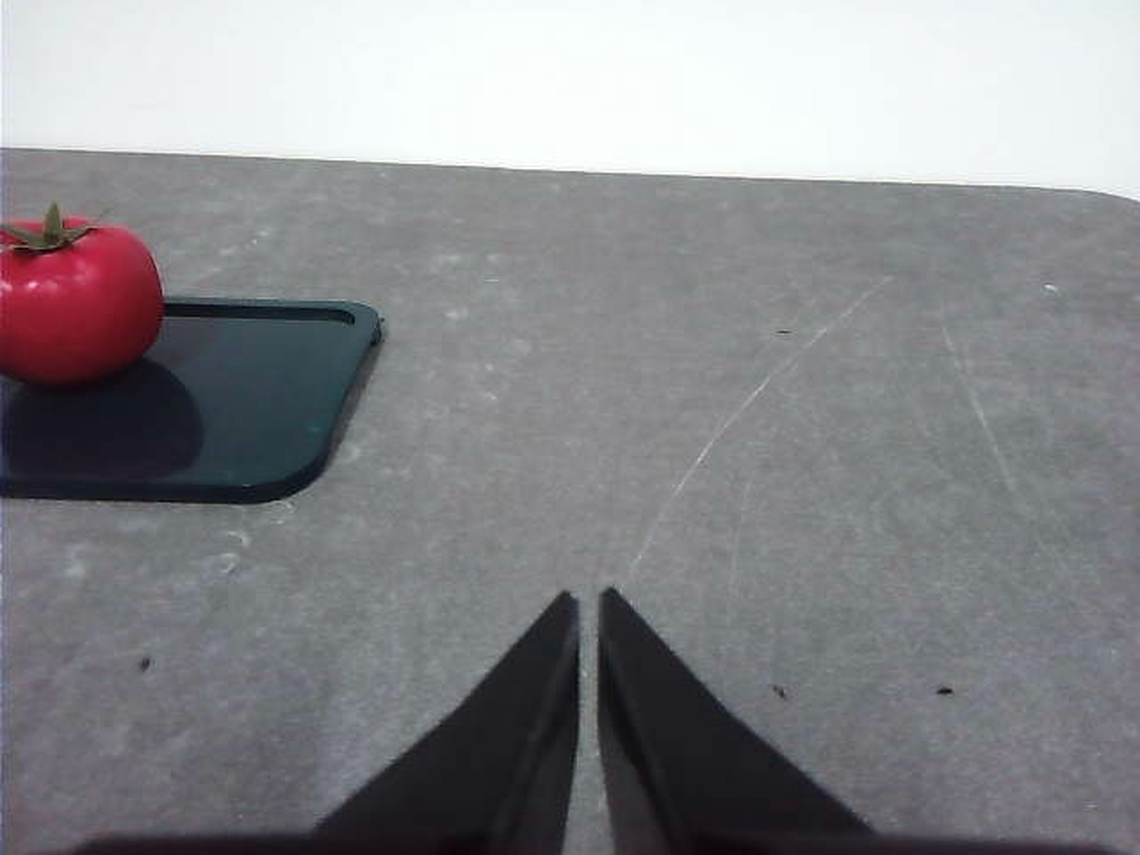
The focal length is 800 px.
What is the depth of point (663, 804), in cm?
7.2
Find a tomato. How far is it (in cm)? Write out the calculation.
Pixel: (77, 303)
Endpoints: (82, 218), (82, 382)
Size in pixels = 382 − 218 = 164 px
Actual size ≈ 7.3 cm
Distance = focal length × actual size ÷ size in pixels = 800 × 7.3 ÷ 164 = 35.6 cm
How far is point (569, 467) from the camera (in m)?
0.342
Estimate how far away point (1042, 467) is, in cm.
35.8
